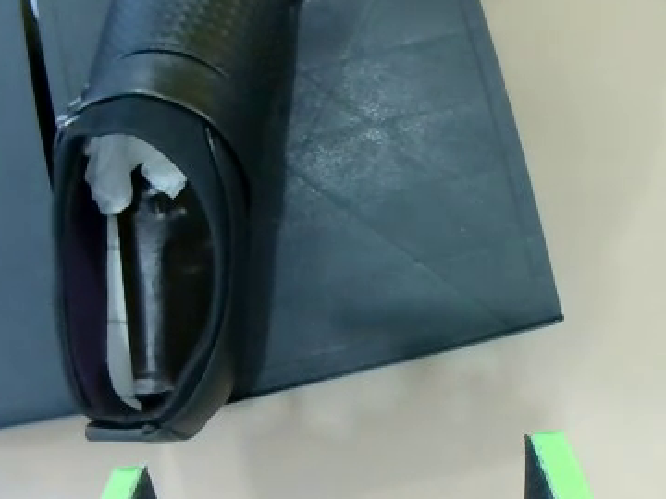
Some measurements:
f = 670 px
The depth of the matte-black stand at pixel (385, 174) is 12.0 inches.
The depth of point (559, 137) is 15.0 inches.
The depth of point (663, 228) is 14.2 inches.
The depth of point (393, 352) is 12.0 inches.
